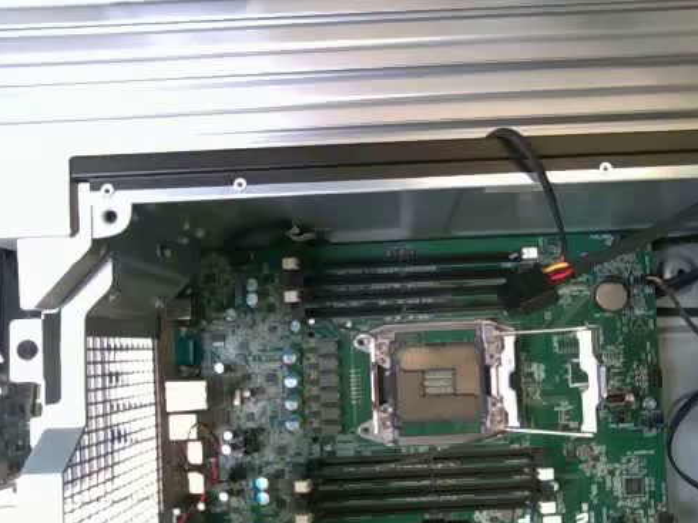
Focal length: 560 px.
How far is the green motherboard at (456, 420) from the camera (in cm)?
35.9
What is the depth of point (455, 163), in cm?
21.1
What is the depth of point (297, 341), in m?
0.36
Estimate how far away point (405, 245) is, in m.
0.36
